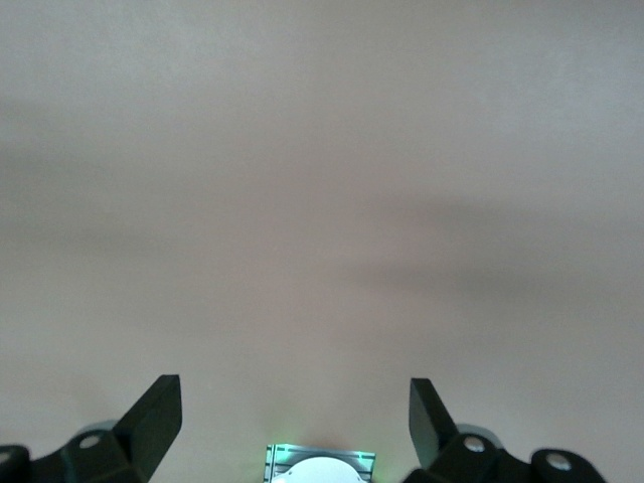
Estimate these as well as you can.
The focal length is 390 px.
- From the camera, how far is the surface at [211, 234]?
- 55.3 centimeters
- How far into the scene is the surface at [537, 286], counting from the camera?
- 58.2 centimeters
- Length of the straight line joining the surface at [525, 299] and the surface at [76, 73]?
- 69.1 centimeters
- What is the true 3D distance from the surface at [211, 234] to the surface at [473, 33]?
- 42.6 centimeters
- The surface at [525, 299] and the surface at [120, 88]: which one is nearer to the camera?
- The surface at [120, 88]
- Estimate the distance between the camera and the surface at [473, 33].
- 46.6 centimeters
